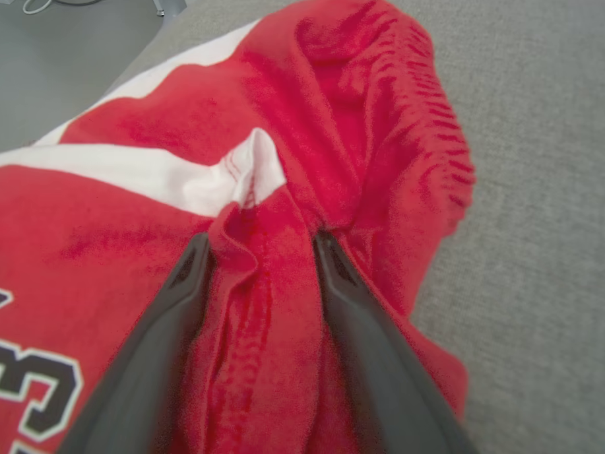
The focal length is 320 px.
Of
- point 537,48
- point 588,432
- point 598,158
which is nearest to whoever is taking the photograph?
point 588,432

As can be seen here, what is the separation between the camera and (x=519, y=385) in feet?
0.259

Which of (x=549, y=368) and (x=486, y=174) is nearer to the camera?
(x=549, y=368)

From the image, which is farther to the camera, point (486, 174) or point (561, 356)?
point (486, 174)

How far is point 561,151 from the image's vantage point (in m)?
0.102

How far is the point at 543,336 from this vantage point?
3.25 inches

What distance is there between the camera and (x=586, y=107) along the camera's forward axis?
108 mm

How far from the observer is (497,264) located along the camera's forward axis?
0.297ft

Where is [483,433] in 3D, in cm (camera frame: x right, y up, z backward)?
(4.1, -4.7, -7.6)

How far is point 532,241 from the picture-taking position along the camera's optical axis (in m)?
0.092

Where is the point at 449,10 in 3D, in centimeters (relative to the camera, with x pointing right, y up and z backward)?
(6.2, 9.1, -13.8)

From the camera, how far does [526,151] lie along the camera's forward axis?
0.104m

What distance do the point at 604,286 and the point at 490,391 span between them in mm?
40

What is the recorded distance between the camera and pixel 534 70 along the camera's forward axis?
0.118 m

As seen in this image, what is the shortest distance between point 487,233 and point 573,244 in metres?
0.021

